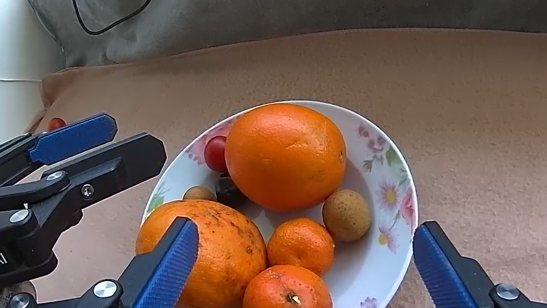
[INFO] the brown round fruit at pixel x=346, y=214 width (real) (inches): 1.0
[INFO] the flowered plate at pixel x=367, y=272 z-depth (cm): 15.8
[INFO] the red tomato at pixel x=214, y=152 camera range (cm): 22.2
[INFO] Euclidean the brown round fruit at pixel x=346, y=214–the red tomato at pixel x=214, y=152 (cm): 10.4
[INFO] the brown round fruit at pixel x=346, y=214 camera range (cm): 16.9
